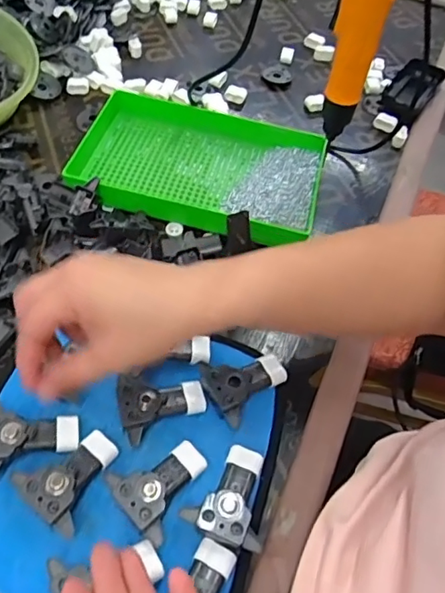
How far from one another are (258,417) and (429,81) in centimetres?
52.1

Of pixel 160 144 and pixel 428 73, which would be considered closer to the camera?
pixel 160 144

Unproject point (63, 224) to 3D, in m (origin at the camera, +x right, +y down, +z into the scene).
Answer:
(-0.149, -0.068, 0.497)

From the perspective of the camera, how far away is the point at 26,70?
59.3 centimetres

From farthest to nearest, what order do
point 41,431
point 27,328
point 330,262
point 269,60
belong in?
point 269,60 → point 41,431 → point 330,262 → point 27,328

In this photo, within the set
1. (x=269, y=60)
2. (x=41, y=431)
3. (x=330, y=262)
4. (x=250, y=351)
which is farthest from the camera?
(x=269, y=60)

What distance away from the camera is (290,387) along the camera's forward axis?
17.67 inches

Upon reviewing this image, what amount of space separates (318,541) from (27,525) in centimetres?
19.3

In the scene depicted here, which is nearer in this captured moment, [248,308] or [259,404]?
[248,308]

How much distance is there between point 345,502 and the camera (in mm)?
368

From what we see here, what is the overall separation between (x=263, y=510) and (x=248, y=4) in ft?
2.35

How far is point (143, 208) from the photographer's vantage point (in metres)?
0.51

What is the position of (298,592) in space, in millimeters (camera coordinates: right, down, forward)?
(47, 181, 347)

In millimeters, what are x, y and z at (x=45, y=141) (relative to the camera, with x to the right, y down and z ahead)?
(-196, -172, 579)

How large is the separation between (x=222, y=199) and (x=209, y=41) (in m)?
0.32

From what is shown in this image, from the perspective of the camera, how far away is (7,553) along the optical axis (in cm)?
36.3

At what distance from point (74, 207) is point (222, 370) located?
0.22 meters

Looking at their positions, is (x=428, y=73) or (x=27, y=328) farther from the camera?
(x=428, y=73)

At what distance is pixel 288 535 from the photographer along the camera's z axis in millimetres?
380

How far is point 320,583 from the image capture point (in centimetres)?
33.9

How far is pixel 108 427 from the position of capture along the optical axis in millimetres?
410

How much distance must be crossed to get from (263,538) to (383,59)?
2.023ft

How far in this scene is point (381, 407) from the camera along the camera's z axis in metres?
0.90
